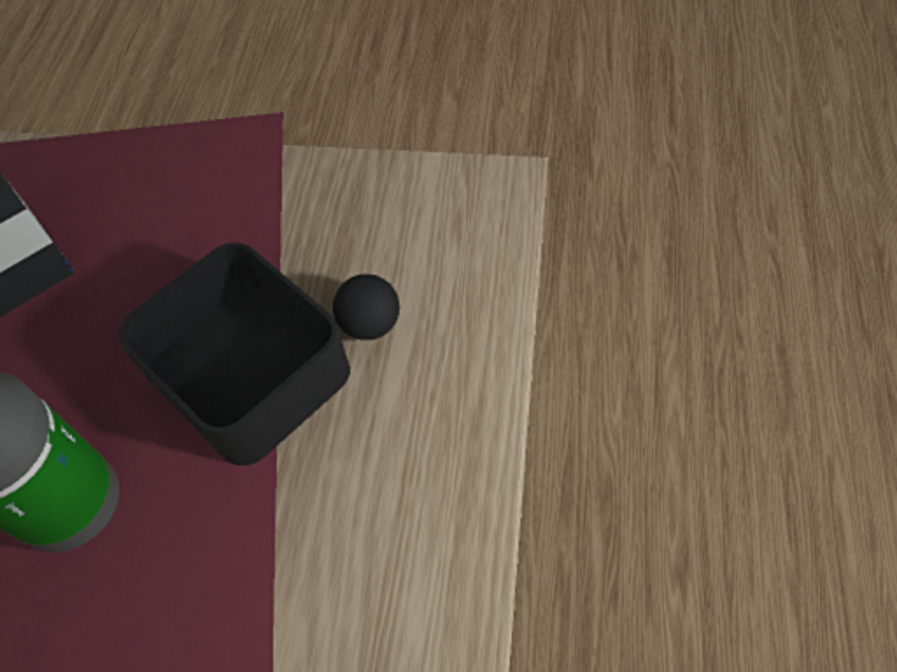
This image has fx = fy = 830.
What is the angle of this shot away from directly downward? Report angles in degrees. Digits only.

31

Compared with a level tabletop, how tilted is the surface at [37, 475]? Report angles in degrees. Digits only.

90

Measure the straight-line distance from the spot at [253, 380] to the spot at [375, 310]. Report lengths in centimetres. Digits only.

9

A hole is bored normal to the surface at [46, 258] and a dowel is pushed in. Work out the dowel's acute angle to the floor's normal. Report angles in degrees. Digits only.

90

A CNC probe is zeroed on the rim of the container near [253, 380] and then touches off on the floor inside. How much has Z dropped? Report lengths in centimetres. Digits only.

5

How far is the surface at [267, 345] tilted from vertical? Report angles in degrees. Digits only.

90

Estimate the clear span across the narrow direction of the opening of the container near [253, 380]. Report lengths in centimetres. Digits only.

9

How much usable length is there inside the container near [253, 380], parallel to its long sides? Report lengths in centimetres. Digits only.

10

